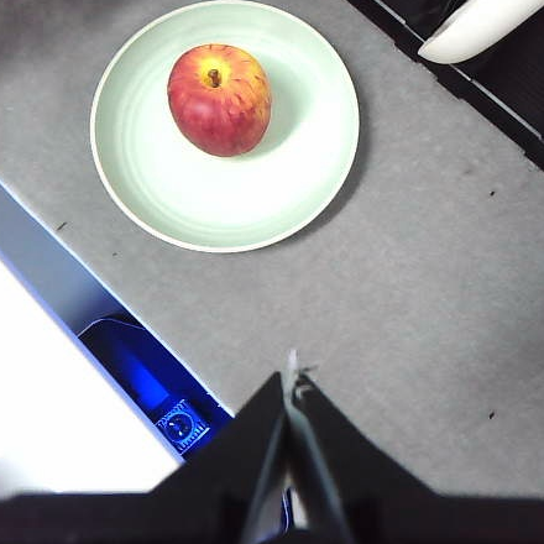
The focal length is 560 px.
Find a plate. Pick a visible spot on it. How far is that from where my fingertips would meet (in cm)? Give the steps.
Where the fingertips would meet: pixel (289, 386), depth ≈ 13.4 cm
Plate: pixel (199, 200), depth ≈ 42.7 cm
Ahead = object depth - fingertip depth = 42.7 - 13.4 = 29.3 cm
Right of the fingertips ≈ -6.9 cm
Down from the fingertips ≈ -8.6 cm
Straight-line distance = sqrt(ahead^2 + right^2 + down^2) = sqrt(29.3^2 + (-6.9)^2 + (-8.6)^2) = 31.3 cm
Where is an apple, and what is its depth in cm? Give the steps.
Position in the image: (219, 85)
Edges: (209, 45), (231, 155)
Apparent size = sqrt((231 - 209)^2 + (155 - 45)^2) = 112 px
Actual size ≈ 7.3 cm
Depth = focal length * actual size / apparent size = 560 * 7.3 / 112 = 36.5 cm
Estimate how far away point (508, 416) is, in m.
0.400
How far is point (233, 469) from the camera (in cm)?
8.6
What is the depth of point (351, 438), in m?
0.097
